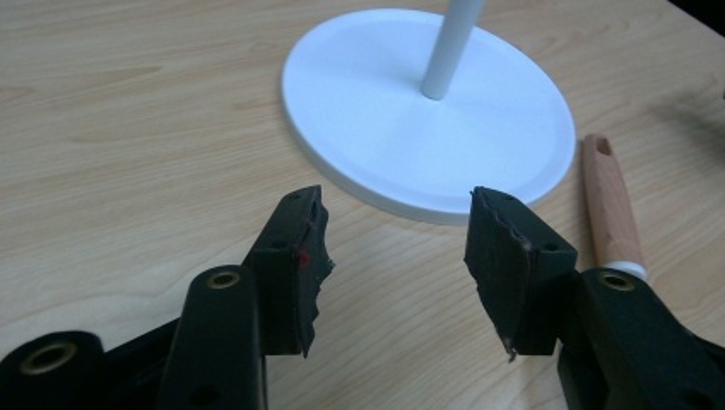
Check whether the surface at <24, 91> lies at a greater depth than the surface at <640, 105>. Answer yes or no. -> no
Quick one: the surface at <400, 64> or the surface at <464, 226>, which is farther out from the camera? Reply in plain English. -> Between the surface at <400, 64> and the surface at <464, 226>, the one that lies farther from the camera is the surface at <400, 64>.
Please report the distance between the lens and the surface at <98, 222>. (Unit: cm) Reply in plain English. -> The surface at <98, 222> sits 18.7 centimetres from the camera.
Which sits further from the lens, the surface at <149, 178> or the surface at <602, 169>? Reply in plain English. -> In this photo, of the surface at <602, 169> and the surface at <149, 178>, the more distant one is the surface at <602, 169>.
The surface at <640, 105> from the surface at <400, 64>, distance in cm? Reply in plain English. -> In the real scene, the surface at <640, 105> and the surface at <400, 64> are separated by 21.5 centimetres, point to point.
